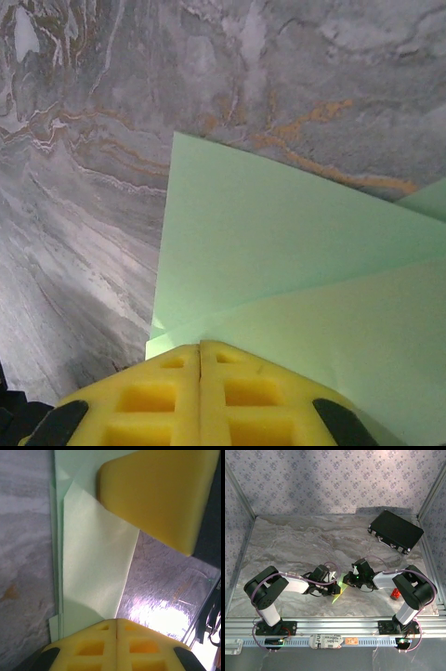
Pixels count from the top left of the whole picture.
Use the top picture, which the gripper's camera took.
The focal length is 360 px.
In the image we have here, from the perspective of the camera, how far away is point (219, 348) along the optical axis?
86mm

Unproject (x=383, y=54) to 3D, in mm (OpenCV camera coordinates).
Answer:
(23, -25, 54)

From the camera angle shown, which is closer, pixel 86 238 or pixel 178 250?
pixel 178 250

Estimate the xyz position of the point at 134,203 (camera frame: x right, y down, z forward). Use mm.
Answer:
(-26, -6, 103)

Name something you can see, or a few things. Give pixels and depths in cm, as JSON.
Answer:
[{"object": "paper", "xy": [298, 251], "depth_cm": 7.1}]

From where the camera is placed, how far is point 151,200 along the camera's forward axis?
9.8 centimetres

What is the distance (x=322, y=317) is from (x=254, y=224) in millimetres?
22

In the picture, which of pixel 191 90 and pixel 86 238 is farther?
pixel 86 238

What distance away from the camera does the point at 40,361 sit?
19.5cm

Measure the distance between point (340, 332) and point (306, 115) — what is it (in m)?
0.040

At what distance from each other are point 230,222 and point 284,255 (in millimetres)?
14

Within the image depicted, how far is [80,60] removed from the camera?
107mm

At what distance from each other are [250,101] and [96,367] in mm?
126

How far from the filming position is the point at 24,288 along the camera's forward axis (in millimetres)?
188

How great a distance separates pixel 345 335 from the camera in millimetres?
68

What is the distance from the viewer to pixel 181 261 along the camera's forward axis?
0.309 feet

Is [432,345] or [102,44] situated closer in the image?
[432,345]

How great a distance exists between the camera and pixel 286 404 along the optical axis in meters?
0.065
